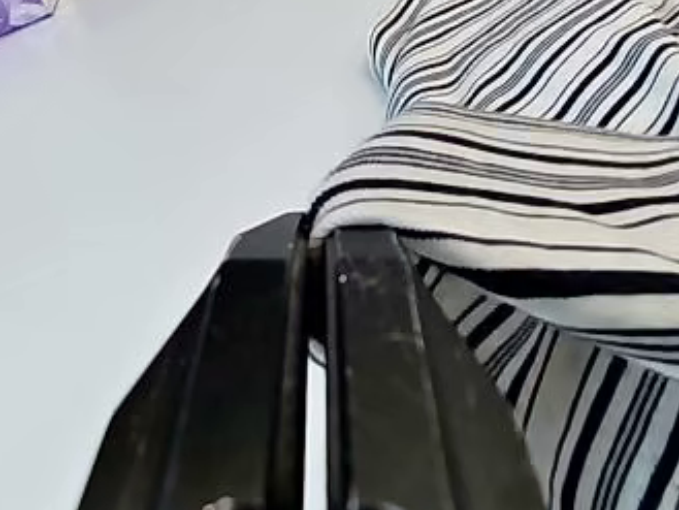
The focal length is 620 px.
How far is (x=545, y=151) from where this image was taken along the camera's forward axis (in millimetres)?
121

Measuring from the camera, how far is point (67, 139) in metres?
0.424

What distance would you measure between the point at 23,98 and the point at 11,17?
6.47 inches

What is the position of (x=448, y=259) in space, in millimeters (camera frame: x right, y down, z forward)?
(16, 0, 92)

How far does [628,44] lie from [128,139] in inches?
11.68

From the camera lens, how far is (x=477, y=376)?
0.212 feet

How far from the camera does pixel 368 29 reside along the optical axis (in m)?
0.404

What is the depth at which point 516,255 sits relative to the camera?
0.300 ft

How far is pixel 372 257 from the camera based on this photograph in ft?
0.257

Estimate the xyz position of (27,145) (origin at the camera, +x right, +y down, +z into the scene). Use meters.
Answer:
(-0.221, -0.078, 0.436)

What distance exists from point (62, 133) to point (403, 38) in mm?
260

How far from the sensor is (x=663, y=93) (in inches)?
8.97

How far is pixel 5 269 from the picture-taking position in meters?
0.345

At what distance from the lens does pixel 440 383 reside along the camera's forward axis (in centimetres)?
6.4

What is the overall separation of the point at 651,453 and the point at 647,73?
6.20 inches

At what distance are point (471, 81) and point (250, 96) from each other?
0.180m

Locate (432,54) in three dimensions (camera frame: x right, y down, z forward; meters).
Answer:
(0.043, -0.093, 0.282)

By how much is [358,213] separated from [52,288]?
0.900ft
